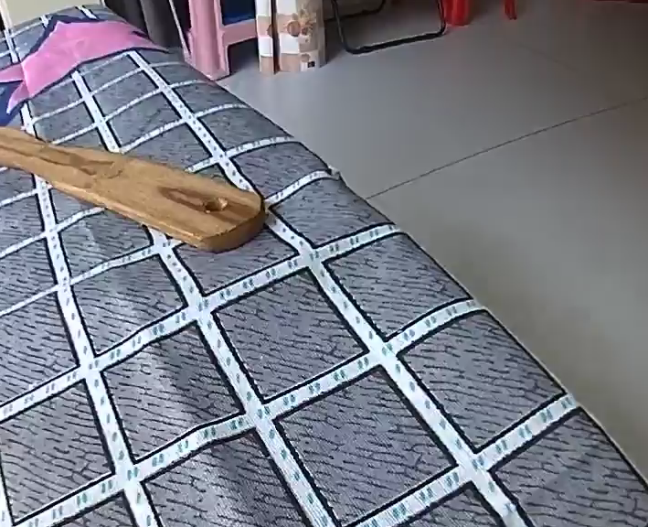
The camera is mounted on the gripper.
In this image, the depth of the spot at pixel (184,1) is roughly 1552 mm.
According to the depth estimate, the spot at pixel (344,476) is 131 mm from the camera.
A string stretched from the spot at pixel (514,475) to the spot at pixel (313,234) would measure 105 mm.
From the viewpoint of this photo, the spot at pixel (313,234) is 196 mm away.
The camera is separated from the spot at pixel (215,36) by 1612 mm.
